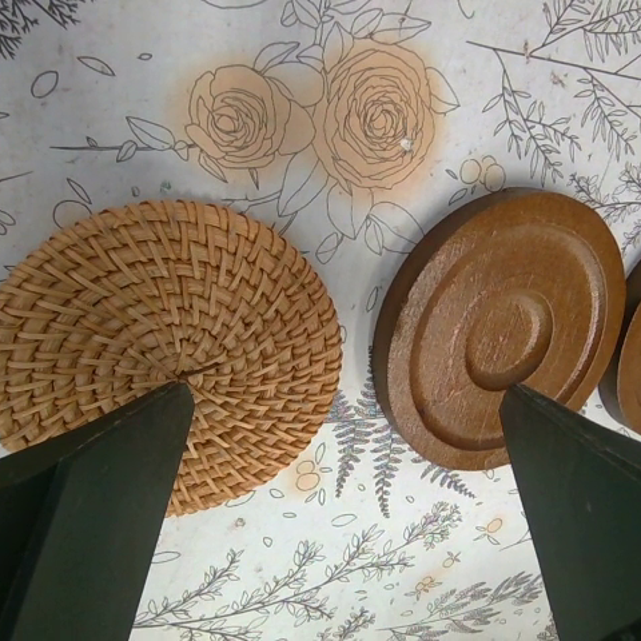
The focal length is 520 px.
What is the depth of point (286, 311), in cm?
15.3
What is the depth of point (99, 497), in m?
0.098
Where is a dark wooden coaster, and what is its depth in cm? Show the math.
Location: (506, 297)
Edges: (385, 409), (611, 237)
Apparent size = sqrt((611 - 385)^2 + (409 - 237)^2) = 284 px
Actual size: about 10.6 cm
Depth = focal length * actual size / apparent size = 520 * 10.6 / 284 = 19.4 cm
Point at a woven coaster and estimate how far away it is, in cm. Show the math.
Location: (150, 294)
Edges: (4, 283), (325, 413)
Apparent size = sqrt((325 - 4)^2 + (413 - 283)^2) = 346 px
Actual size: about 9.7 cm
Depth = focal length * actual size / apparent size = 520 * 9.7 / 346 = 14.6 cm
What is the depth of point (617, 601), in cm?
8.6
